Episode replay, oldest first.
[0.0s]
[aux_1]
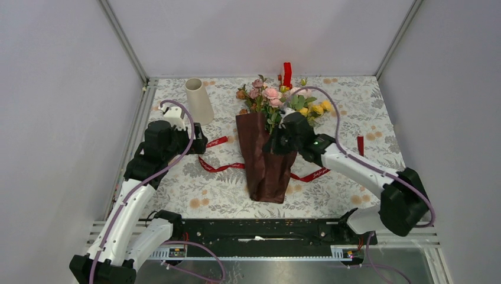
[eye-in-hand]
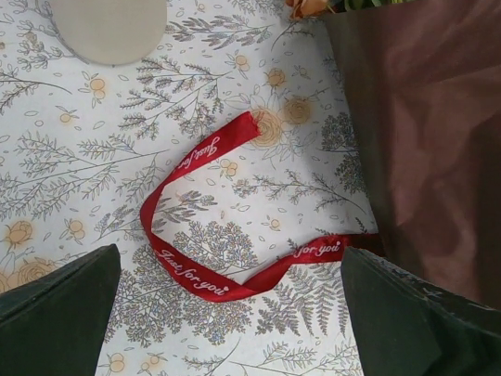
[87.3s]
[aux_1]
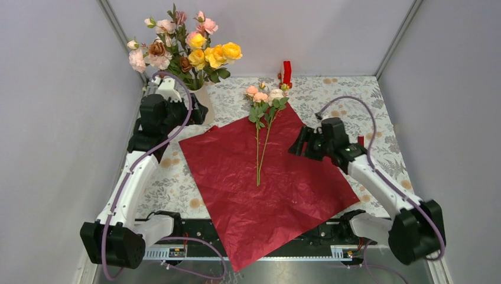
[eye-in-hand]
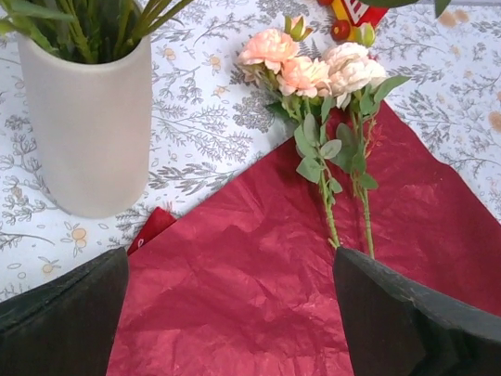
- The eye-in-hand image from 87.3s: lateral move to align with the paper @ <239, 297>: 0.6 centimetres to the right.
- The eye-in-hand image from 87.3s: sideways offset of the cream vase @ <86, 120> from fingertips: 9.0 centimetres to the left.
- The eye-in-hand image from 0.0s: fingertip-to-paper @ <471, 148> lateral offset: 17.5 centimetres to the right.
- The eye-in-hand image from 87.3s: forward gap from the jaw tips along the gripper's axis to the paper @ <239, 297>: 11.0 centimetres.
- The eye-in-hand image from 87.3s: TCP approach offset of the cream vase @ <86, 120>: 11.7 centimetres.
